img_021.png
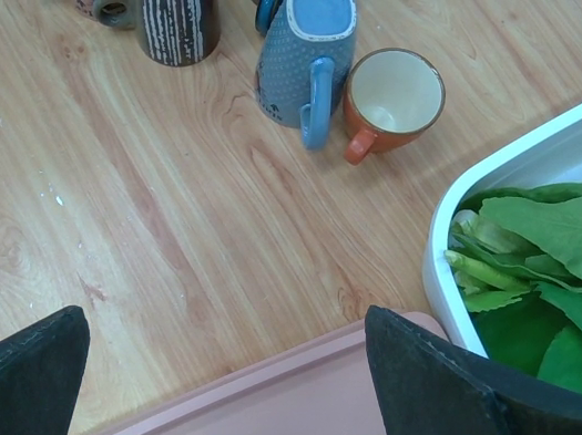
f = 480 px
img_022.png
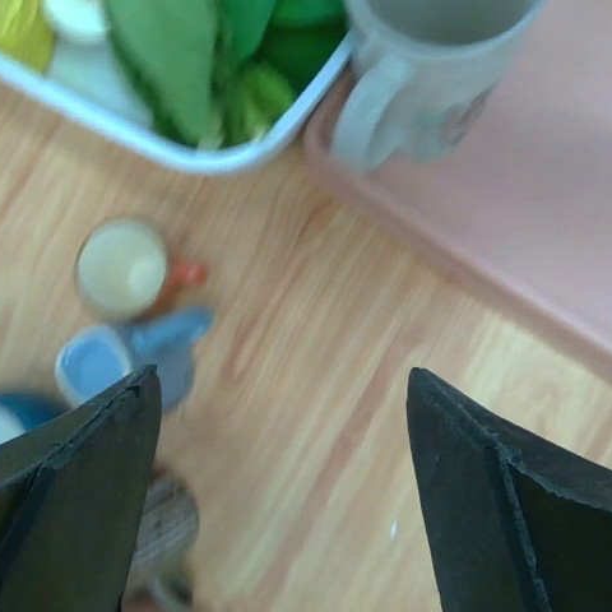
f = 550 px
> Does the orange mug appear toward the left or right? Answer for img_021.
right
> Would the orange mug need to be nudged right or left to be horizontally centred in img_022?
right
